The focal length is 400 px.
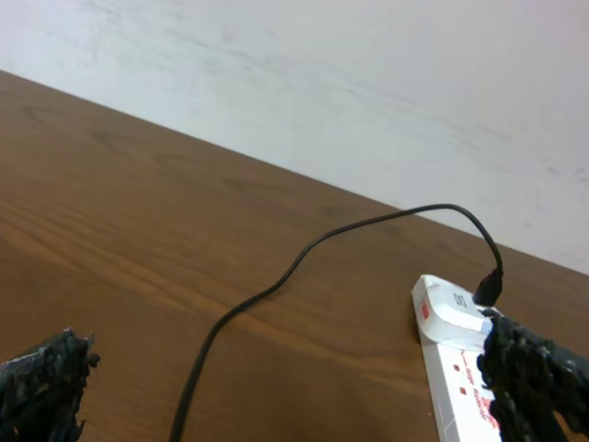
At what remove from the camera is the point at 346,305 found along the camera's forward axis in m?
0.383

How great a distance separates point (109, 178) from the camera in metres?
0.451

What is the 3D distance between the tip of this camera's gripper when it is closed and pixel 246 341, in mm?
226

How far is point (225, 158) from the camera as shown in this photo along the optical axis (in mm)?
581

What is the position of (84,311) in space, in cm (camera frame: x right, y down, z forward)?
(-15.7, 6.7, 28.8)

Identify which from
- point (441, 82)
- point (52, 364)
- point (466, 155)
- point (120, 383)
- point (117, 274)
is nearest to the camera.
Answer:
point (52, 364)

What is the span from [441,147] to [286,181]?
8.94 inches

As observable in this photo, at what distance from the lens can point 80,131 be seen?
1.727 feet

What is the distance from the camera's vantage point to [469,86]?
0.537 m

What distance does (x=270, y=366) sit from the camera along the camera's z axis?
29.8 cm

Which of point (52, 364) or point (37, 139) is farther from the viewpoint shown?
point (37, 139)

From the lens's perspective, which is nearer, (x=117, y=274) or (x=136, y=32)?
(x=117, y=274)

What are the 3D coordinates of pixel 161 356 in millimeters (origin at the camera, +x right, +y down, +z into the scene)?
(-94, 96, 276)

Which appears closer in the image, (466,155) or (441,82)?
(441,82)

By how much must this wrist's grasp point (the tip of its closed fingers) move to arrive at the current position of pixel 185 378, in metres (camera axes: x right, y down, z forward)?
(-0.069, 0.073, 0.173)

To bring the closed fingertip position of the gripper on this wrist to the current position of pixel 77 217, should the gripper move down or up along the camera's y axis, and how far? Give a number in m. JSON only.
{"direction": "up", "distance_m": 0.037}

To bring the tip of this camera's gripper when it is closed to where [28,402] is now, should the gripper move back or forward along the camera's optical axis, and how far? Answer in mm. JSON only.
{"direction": "back", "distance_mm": 24}

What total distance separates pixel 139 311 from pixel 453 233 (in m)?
0.451

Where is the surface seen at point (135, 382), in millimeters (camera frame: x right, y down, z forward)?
(-104, 105, 254)

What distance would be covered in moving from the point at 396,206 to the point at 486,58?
0.236 meters

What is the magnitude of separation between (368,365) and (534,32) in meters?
0.454

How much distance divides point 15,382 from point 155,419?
195 millimetres

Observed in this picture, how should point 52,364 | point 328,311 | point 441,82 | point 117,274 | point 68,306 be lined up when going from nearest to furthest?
point 52,364
point 68,306
point 117,274
point 328,311
point 441,82

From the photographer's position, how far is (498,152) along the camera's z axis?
57.3 centimetres

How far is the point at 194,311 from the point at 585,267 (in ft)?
2.028

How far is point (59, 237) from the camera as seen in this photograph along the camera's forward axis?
0.345m

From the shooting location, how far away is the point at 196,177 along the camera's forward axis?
1.672ft
